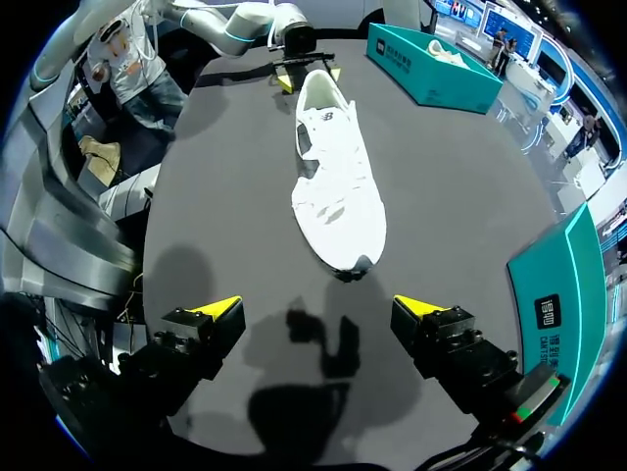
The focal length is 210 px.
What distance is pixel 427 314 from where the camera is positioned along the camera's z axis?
0.258 ft

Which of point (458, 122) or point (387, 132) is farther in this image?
point (458, 122)

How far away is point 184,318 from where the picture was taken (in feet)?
0.22

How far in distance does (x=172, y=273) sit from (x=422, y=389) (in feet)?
1.28

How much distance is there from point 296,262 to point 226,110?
15.86 inches

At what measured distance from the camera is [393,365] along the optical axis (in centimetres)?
20.3

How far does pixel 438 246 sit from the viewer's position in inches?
10.44

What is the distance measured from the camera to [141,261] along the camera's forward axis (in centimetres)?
49.9

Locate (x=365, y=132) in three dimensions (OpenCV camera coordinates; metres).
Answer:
(0.091, -0.176, 0.358)

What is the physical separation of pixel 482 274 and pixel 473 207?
120 mm

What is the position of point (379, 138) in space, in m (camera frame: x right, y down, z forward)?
(0.115, -0.163, 0.352)

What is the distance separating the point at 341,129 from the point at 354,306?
218 mm

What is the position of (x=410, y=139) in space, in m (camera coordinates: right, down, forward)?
(0.182, -0.169, 0.353)

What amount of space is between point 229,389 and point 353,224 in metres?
0.26

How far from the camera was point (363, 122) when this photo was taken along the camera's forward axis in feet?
1.22

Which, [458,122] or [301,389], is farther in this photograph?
[458,122]

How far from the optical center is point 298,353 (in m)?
0.21

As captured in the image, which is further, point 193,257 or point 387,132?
point 387,132

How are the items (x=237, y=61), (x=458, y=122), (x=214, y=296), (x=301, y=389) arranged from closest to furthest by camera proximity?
(x=301, y=389), (x=214, y=296), (x=458, y=122), (x=237, y=61)

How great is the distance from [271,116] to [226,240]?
0.28m

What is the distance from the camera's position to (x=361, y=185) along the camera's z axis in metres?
0.22

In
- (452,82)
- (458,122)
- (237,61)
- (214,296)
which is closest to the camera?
(214,296)

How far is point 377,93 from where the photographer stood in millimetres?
424
